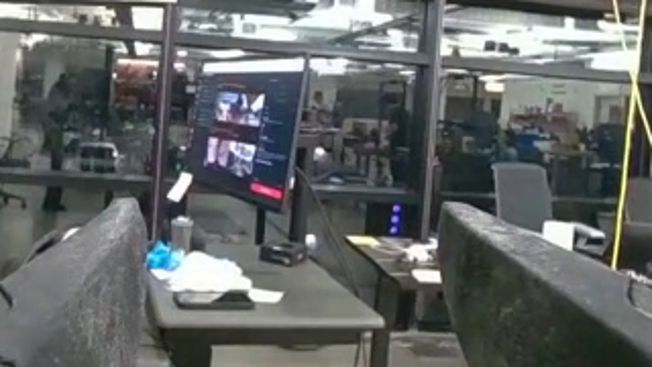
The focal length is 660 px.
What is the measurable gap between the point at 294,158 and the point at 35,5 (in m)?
2.573

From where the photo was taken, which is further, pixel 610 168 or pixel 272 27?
pixel 610 168

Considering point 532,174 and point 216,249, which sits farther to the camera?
point 532,174

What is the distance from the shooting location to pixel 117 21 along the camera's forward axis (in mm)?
3348

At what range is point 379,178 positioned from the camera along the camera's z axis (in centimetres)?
366.8

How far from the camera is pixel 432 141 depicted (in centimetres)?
362.0

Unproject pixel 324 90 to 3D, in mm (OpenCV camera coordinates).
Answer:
(-14, -503, 3567)

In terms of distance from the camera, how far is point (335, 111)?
11.773ft

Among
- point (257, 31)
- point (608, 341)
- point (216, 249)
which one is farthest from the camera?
point (257, 31)

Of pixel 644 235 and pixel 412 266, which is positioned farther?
pixel 644 235

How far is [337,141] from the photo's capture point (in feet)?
11.830

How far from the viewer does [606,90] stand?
3930 millimetres

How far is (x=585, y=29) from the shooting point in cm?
384.4

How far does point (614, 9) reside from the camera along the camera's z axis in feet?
12.309

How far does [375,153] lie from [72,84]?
1.671 m

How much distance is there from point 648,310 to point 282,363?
138.06 inches

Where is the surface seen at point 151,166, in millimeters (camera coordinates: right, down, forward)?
(-920, -90, 3406)

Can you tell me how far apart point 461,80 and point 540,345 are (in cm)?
374.5

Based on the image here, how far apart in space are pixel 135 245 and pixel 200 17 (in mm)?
3468

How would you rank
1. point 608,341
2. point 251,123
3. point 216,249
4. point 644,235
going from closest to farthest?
point 608,341, point 251,123, point 216,249, point 644,235

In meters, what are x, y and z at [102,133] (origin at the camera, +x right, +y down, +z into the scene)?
(-1.190, -0.262, 3.396)

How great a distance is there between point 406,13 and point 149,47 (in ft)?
4.628

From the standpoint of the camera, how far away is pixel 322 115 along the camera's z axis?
357.8 cm
